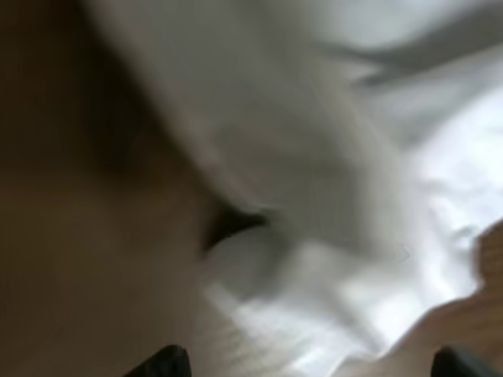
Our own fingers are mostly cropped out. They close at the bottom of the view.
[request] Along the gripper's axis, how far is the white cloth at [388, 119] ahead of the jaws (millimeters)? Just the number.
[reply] 88
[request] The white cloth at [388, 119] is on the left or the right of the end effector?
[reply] right
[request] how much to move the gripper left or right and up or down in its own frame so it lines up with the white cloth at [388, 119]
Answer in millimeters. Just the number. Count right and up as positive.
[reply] 30, 39
